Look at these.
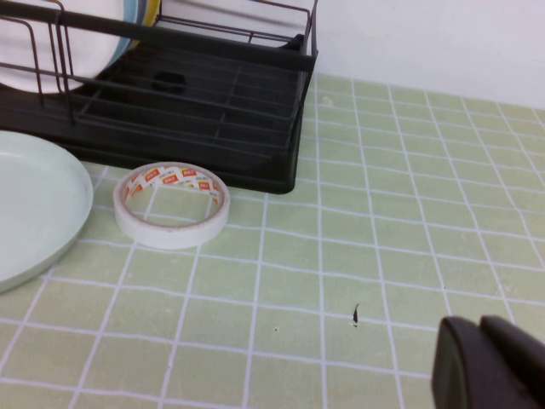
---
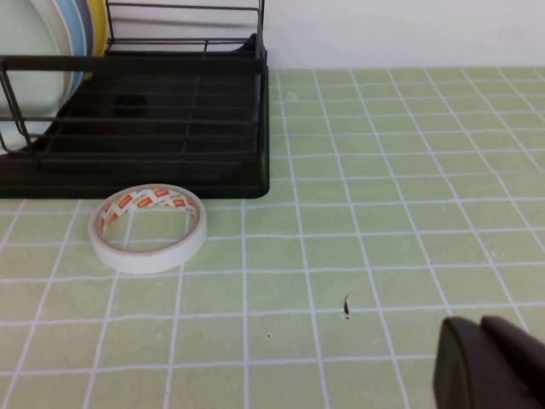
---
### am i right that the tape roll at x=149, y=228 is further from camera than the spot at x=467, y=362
yep

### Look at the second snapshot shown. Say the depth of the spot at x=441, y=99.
roughly 57.7 cm

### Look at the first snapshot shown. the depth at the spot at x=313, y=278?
roughly 37.1 cm

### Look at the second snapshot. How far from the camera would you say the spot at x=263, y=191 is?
roughly 43.8 cm

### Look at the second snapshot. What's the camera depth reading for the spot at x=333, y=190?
roughly 45.0 cm

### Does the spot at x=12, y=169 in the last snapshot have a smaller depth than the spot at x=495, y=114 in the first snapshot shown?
yep

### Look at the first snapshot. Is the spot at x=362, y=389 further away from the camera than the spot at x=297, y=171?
nope

